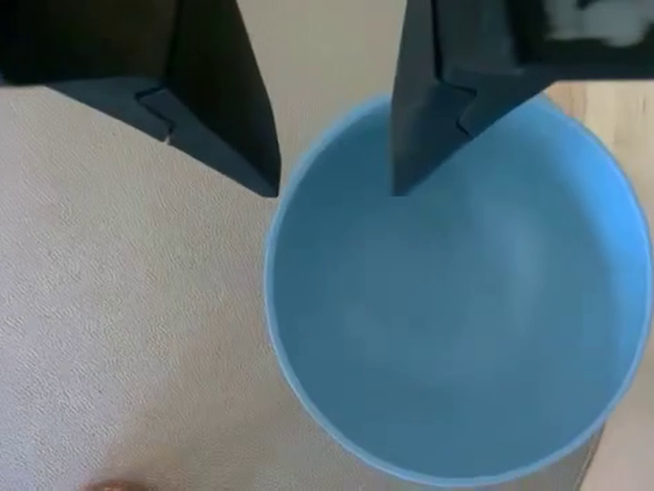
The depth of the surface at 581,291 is 19cm.
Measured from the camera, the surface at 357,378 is 18cm away.
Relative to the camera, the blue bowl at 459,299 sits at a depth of 20cm.
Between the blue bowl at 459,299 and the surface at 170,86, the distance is 17cm.
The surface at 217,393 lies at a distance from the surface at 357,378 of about 8cm.
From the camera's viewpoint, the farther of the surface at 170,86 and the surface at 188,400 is the surface at 188,400.
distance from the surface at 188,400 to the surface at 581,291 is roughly 19cm
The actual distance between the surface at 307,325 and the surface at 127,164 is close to 13cm.
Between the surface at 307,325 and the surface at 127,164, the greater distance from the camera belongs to the surface at 127,164.
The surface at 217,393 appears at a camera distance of 22cm.
